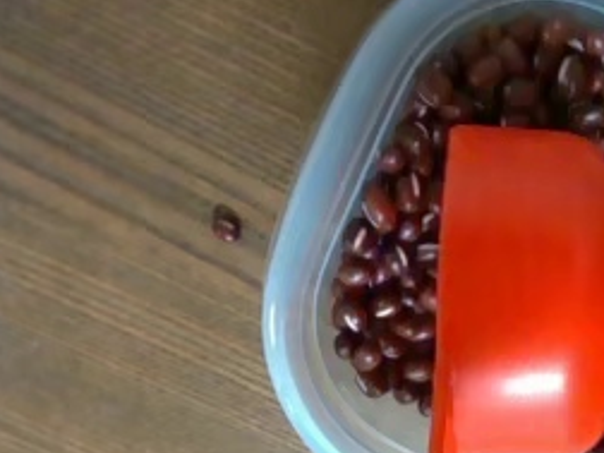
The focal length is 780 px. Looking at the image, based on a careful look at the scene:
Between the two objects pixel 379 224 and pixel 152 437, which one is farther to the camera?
pixel 152 437

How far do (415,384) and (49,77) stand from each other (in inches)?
5.25

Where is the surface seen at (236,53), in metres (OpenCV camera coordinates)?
(-0.017, -0.046, 0.222)

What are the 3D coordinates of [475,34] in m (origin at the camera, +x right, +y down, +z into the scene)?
(0.035, -0.039, 0.156)

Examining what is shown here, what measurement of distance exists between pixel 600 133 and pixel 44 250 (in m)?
0.16

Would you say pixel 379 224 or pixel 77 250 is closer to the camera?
pixel 379 224

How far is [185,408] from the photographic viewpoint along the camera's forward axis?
238 millimetres

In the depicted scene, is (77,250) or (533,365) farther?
(77,250)

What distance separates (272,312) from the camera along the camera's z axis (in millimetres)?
152

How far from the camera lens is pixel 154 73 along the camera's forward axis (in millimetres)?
227

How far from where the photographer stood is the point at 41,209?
237 mm

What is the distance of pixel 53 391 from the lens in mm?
245

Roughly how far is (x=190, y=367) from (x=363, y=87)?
12.2 centimetres

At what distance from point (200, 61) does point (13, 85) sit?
0.171 ft

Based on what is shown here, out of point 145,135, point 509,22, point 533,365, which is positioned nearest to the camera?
point 533,365

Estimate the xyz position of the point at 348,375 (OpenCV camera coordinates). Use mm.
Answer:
(10, 32, 167)

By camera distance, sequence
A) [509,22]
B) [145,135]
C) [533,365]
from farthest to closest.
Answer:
[145,135]
[509,22]
[533,365]

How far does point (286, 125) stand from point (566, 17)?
91 mm

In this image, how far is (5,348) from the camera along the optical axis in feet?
0.81

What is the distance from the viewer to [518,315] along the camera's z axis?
104 millimetres

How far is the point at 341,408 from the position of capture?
159mm

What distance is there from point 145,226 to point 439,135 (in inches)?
4.11

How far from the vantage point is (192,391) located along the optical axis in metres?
0.24
